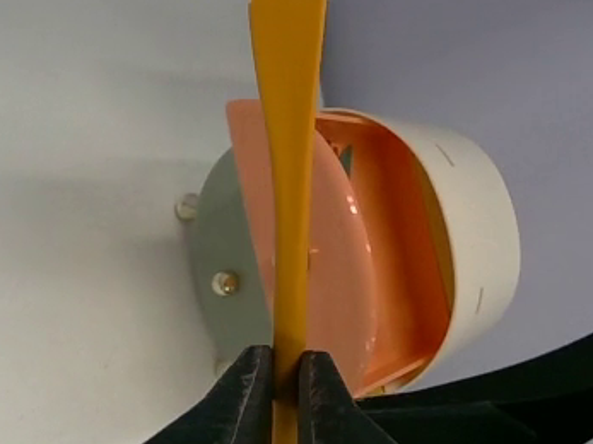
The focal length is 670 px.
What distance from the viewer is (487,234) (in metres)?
0.521

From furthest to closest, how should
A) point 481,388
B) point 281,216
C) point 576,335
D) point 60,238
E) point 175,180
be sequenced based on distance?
point 576,335 → point 175,180 → point 60,238 → point 481,388 → point 281,216

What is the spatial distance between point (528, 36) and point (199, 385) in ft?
1.747

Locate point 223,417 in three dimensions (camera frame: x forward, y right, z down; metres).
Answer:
(0.099, -0.011, 0.030)

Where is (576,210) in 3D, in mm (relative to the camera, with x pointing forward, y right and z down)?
(734, 310, -12)

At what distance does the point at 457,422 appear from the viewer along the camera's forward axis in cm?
17.1

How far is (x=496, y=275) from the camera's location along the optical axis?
528 mm

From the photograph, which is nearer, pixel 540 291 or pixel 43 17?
pixel 43 17

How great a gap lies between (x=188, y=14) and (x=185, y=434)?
655mm

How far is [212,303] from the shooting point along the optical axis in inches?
22.82

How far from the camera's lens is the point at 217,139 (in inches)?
26.80

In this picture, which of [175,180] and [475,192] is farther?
[175,180]

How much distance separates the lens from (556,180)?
74.7 centimetres

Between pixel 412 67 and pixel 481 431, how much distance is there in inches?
28.81

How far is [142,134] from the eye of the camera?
23.70 inches

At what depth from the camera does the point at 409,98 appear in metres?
0.856

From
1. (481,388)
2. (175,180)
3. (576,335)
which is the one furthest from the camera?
(576,335)

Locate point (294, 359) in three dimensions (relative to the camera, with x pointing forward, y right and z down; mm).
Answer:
(139, 0, 29)

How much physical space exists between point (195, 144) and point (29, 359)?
0.891 ft

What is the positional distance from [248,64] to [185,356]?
346 mm

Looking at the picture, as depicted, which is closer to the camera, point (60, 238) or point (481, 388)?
point (481, 388)

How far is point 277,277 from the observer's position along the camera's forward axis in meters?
0.135

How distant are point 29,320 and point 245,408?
40.7cm
